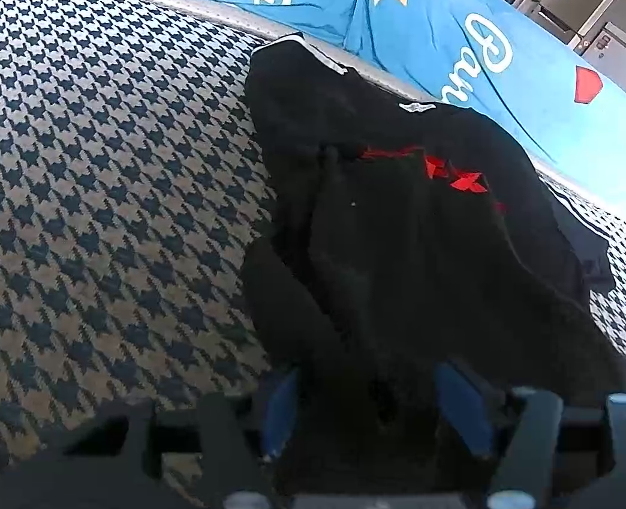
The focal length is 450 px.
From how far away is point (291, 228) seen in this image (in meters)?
0.285

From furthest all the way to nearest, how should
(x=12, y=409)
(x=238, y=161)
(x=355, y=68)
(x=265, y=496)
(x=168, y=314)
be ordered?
(x=355, y=68) > (x=238, y=161) > (x=168, y=314) > (x=12, y=409) > (x=265, y=496)

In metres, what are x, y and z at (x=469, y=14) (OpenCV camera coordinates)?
(0.189, -0.312, 0.489)

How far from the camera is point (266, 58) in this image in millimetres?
388

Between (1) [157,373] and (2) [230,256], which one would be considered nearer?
(1) [157,373]

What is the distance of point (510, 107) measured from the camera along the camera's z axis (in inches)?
21.72

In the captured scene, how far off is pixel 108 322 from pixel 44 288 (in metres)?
0.042

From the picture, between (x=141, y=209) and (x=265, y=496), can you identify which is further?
(x=141, y=209)

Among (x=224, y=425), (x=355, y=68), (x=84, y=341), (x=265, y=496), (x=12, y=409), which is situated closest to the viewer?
(x=265, y=496)

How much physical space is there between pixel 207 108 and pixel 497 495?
0.361 meters

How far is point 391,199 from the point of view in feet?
1.155

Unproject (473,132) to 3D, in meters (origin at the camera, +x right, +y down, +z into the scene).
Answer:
(0.174, -0.136, 0.460)

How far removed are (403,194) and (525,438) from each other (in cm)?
30.0

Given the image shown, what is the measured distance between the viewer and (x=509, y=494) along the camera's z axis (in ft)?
0.186

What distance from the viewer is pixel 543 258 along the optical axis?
405 mm

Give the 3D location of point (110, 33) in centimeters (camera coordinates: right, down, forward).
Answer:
(-20.9, -21.6, 37.3)

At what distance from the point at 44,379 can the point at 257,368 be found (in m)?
0.114

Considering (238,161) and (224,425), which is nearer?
(224,425)

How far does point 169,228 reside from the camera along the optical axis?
0.892 ft

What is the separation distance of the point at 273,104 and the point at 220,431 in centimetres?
32.5

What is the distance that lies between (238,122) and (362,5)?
0.840 feet

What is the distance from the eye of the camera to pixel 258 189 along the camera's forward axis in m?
0.326

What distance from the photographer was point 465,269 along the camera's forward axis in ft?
1.131
